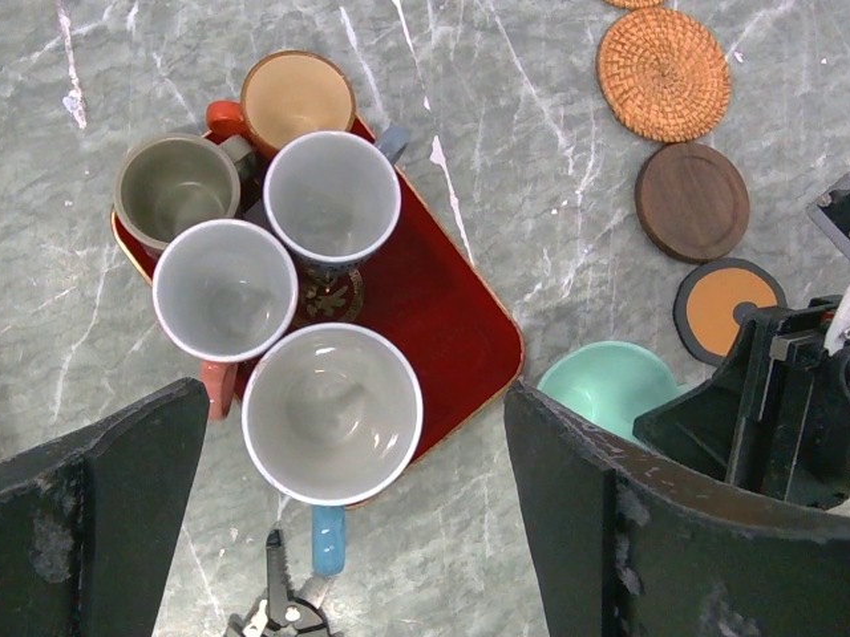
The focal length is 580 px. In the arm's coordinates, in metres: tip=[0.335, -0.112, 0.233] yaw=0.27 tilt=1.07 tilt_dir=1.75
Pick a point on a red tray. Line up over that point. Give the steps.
Red tray: pixel (413, 295)
Going straight down, the gripper lands at: (311, 408)
Error right in the picture ~ 0.065 m
Error up in the picture ~ 0.075 m
Picture right, in the arm's axes = (cos(yaw), sin(yaw)) = (cos(0.27), sin(0.27)) = (0.964, 0.267)
Picture up, in the arm's axes = (-sin(yaw), cos(yaw)) = (-0.267, 0.964)
Move = error right * picture right + error up * picture up = 0.065 * (0.964, 0.267) + 0.075 * (-0.267, 0.964) = (0.043, 0.090) m
New position = tip + move = (0.335, -0.112) + (0.043, 0.090) = (0.378, -0.022) m
Length of the move = sqrt(0.043**2 + 0.090**2) = 0.100 m
Lined up before moving (within 0.02 m)? 0.100 >= 0.02, so no
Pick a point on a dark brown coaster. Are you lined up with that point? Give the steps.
Dark brown coaster: pixel (692, 195)
Going straight down, the gripper lands at: (311, 408)
Error right in the picture ~ 0.272 m
Error up in the picture ~ 0.156 m
Picture right, in the arm's axes = (cos(yaw), sin(yaw)) = (cos(0.27), sin(0.27)) = (0.964, 0.267)
Picture up, in the arm's axes = (-sin(yaw), cos(yaw)) = (-0.267, 0.964)
Move = error right * picture right + error up * picture up = 0.272 * (0.964, 0.267) + 0.156 * (-0.267, 0.964) = (0.221, 0.223) m
New position = tip + move = (0.335, -0.112) + (0.221, 0.223) = (0.556, 0.111) m
Length of the move = sqrt(0.221**2 + 0.223**2) = 0.314 m
Lined up (within 0.02 m)? 0.314 >= 0.02, so no
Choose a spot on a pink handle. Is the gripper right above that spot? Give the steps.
Pink handle: pixel (218, 372)
Going straight down, the gripper lands at: (311, 408)
Error right in the picture ~ -0.050 m
Error up in the picture ~ 0.016 m
Picture right, in the arm's axes = (cos(yaw), sin(yaw)) = (cos(0.27), sin(0.27)) = (0.964, 0.267)
Picture up, in the arm's axes = (-sin(yaw), cos(yaw)) = (-0.267, 0.964)
Move = error right * picture right + error up * picture up = -0.050 * (0.964, 0.267) + 0.016 * (-0.267, 0.964) = (-0.052, 0.002) m
New position = tip + move = (0.335, -0.112) + (-0.052, 0.002) = (0.283, -0.110) m
Length of the move = sqrt((-0.052)**2 + 0.002**2) = 0.052 m
Lined up (within 0.02 m)? 0.052 >= 0.02, so no
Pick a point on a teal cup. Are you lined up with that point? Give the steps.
Teal cup: pixel (610, 381)
Going straight down, the gripper lands at: (311, 408)
Error right in the picture ~ 0.181 m
Error up in the picture ~ 0.017 m
Picture right, in the arm's axes = (cos(yaw), sin(yaw)) = (cos(0.27), sin(0.27)) = (0.964, 0.267)
Picture up, in the arm's axes = (-sin(yaw), cos(yaw)) = (-0.267, 0.964)
Move = error right * picture right + error up * picture up = 0.181 * (0.964, 0.267) + 0.017 * (-0.267, 0.964) = (0.170, 0.065) m
New position = tip + move = (0.335, -0.112) + (0.170, 0.065) = (0.505, -0.047) m
Length of the move = sqrt(0.170**2 + 0.065**2) = 0.182 m
Lined up (within 0.02 m)? 0.182 >= 0.02, so no
